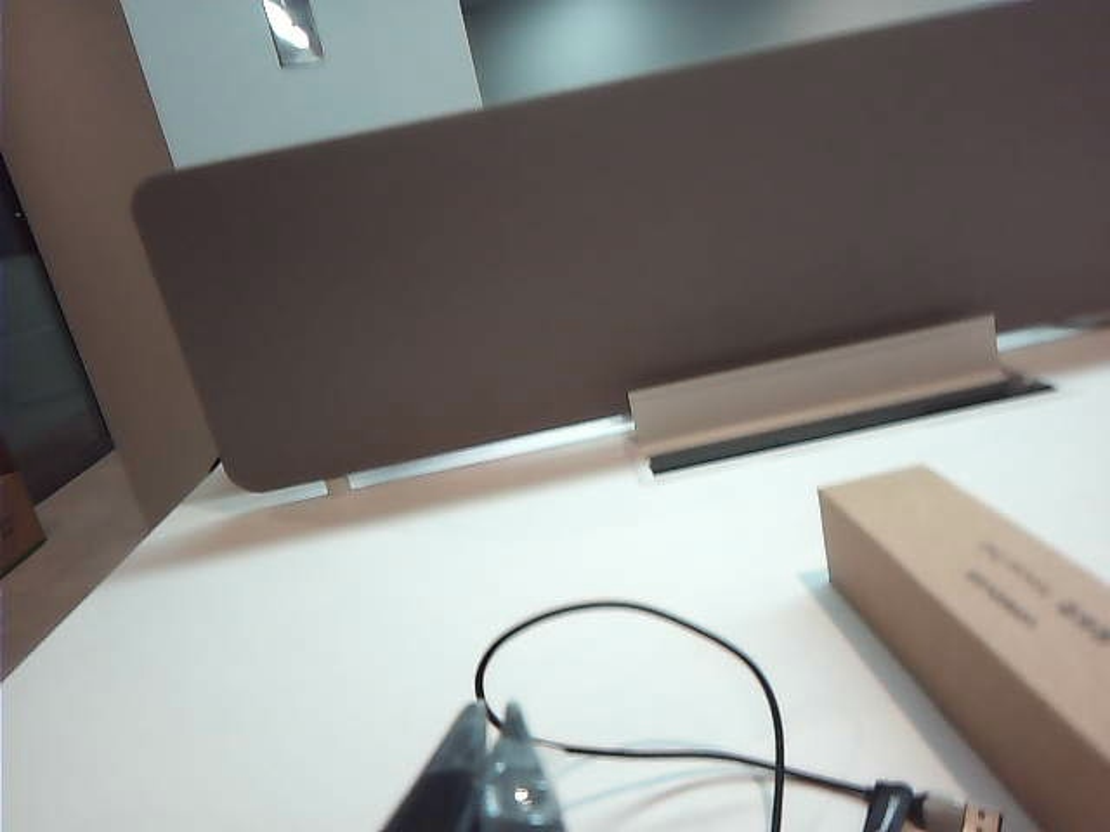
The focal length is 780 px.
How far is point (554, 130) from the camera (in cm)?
72.3
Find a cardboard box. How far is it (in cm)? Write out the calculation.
Position in the image: (996, 623)
Opposite edges: (927, 691), (1075, 565)
Apparent size = √((1075 - 927)² + (691 - 565)²) = 194 px
Physical size ≈ 8.7 cm
Depth = focal length × physical size / apparent size = 780 × 8.7 / 194 = 35.0 cm
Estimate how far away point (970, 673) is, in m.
0.330
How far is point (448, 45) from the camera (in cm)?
188.7
